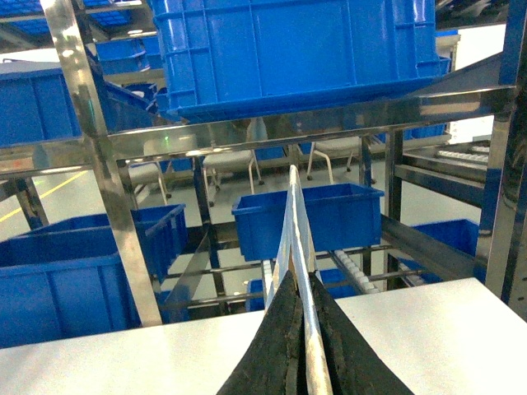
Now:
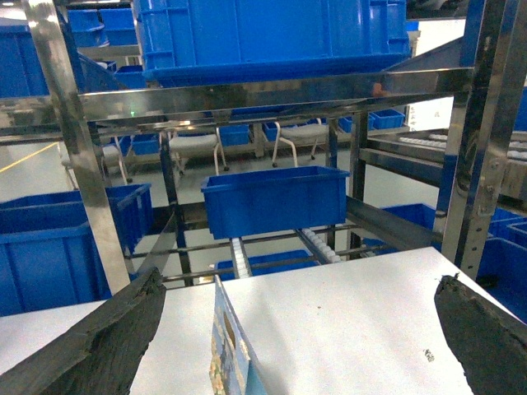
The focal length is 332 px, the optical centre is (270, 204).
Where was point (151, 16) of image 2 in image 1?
[175, 56]
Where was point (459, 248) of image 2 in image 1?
[507, 275]
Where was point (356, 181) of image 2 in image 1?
[392, 196]
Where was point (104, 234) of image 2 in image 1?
[133, 265]
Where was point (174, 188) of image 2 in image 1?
[207, 208]
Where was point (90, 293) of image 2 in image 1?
[123, 319]
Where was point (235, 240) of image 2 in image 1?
[265, 262]
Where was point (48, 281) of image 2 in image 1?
[84, 307]
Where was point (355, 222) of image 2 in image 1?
[391, 243]
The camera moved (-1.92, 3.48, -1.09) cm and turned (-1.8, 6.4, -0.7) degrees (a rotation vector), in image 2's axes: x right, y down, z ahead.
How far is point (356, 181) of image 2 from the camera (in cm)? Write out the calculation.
Same point in image 1: (392, 196)
Lens distortion: small
Without the rotation = (392, 196) rotated by (1.8, -6.4, 0.7) degrees = (352, 187)
Disparity in y = 187 - 181 = 6 px, too small to triangulate
Estimated depth ≈ 134.2 cm
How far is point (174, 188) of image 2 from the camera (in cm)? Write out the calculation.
Same point in image 1: (207, 208)
Lens distortion: small
Without the rotation = (207, 208) rotated by (1.8, -6.4, 0.7) degrees = (168, 197)
Disparity in y = 197 - 188 = 9 px, too small to triangulate
Estimated depth ≈ 124.9 cm
